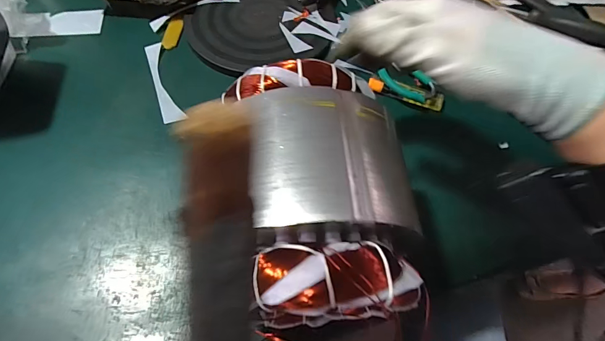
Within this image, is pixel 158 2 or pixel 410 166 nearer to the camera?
pixel 410 166

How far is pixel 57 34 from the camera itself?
436mm

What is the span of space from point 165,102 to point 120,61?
89 mm

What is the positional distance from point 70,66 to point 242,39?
21.3cm

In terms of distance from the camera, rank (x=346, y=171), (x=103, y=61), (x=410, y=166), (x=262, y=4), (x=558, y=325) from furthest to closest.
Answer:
(x=558, y=325) → (x=262, y=4) → (x=103, y=61) → (x=410, y=166) → (x=346, y=171)

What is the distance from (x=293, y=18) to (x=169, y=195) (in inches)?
10.82

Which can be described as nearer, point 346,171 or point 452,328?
point 346,171

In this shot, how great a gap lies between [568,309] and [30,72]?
1.301 m

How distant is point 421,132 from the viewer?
1.292 ft

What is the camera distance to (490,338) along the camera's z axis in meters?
0.468

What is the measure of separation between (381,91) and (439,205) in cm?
14.5

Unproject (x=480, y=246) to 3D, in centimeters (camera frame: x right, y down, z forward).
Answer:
(16.7, 7.1, 33.5)

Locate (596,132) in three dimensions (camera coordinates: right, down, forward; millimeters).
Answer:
(162, -21, 194)

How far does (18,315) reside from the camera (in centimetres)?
29.2

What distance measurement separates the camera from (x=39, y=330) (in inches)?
11.38

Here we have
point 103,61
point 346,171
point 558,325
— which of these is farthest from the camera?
point 558,325

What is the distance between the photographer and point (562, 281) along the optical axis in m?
1.084

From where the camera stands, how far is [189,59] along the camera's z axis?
0.426 metres

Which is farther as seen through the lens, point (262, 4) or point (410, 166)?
point (262, 4)

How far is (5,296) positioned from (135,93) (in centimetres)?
22.9

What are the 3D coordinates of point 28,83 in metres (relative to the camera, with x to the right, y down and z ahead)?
(-0.320, -0.102, 0.391)

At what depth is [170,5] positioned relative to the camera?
433mm

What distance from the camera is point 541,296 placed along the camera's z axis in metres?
1.028
